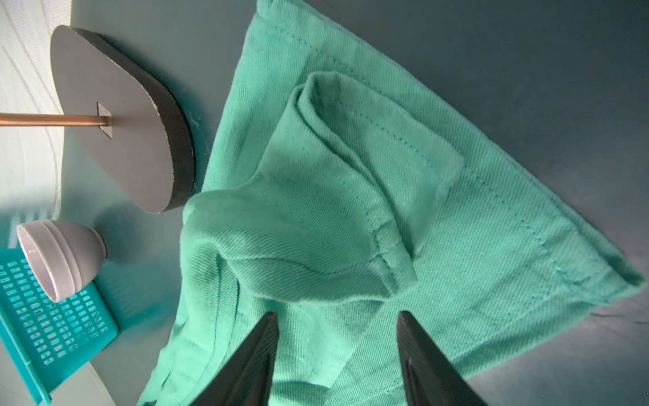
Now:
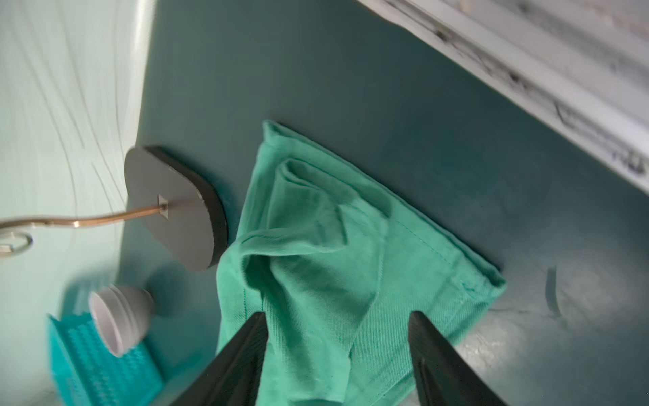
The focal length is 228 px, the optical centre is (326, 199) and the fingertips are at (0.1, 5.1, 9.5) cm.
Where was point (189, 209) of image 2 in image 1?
[141, 127]
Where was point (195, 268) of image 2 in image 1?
[151, 209]
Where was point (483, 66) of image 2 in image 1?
out of view
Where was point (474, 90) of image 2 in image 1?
out of view
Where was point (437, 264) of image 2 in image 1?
[517, 237]
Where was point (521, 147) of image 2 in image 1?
out of view
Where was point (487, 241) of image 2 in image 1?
[612, 211]
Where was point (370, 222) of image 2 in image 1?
[417, 163]
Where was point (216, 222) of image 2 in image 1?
[178, 148]
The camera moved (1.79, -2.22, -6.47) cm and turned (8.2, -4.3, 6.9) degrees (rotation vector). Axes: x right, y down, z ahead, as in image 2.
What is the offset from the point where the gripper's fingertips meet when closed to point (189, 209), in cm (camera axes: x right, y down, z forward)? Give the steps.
In image 1: (141, 127)
Lens distortion: small, but non-square pixels can throw off triangulation
Depth ≈ 27.4 cm
Right of the camera = (x - centre x) · depth / focal length = (189 - 326) · 27.4 / 228 = -16.5 cm
Down from the camera = (y - centre y) · depth / focal length = (209 - 199) · 27.4 / 228 = 1.2 cm
From the fingertips = (right, down, depth) - fingertips = (-16.5, 1.2, 27.4) - (0.1, 5.1, 9.5) = (-16.6, -3.9, 17.9) cm
If I closed now, would that point be between the fingertips? no
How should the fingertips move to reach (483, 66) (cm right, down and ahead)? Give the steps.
In image 1: out of view, so can't triangulate
Depth ≈ 12.8 cm
Right of the camera ≈ 8.8 cm
Down from the camera ≈ -7.0 cm
From the fingertips = (right, down, depth) - fingertips = (8.8, -7.0, 12.8) - (0.1, 5.1, 9.5) = (8.7, -12.1, 3.3) cm
If I closed now, would that point be between the fingertips? no
